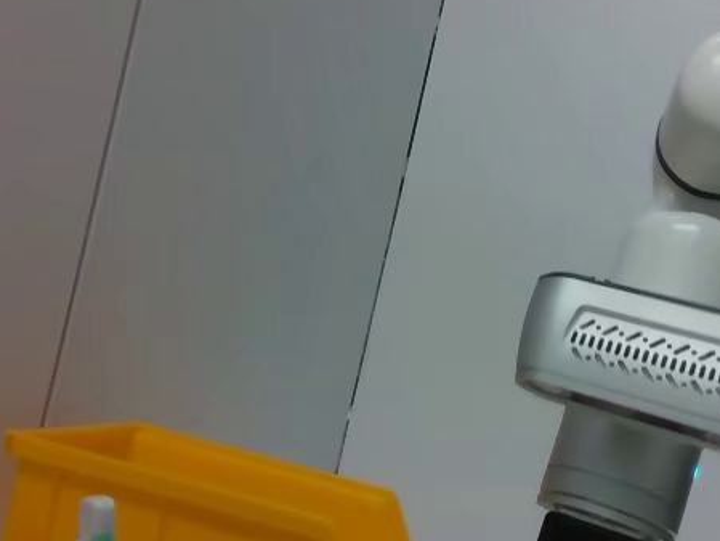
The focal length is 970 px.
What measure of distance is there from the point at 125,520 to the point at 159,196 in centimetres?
24.5

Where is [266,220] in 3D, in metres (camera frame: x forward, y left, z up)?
(0.770, 0.073, 0.039)

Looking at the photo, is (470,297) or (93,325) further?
(470,297)

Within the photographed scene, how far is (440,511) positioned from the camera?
88.9cm

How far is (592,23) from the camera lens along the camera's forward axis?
2.970 ft

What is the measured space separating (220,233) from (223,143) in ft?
0.214

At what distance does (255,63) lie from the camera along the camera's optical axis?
2.390 ft

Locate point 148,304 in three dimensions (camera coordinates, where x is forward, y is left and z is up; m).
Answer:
(0.664, 0.143, -0.023)

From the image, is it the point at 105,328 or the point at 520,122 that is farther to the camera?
the point at 520,122

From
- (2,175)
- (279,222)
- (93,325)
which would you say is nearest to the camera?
(2,175)

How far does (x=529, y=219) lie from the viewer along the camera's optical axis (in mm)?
899

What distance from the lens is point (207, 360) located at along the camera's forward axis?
732mm

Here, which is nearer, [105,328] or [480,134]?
[105,328]

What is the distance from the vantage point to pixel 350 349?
0.920 metres

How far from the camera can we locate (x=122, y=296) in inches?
25.29

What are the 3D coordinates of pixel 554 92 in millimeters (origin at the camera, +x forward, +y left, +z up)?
(909, -179, 164)

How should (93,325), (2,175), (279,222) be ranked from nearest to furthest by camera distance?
(2,175) → (93,325) → (279,222)

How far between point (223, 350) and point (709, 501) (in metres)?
0.419

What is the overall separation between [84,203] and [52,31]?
0.101 metres

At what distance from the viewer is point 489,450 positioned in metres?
0.880

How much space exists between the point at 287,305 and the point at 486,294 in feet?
0.652

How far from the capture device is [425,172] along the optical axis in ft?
3.108
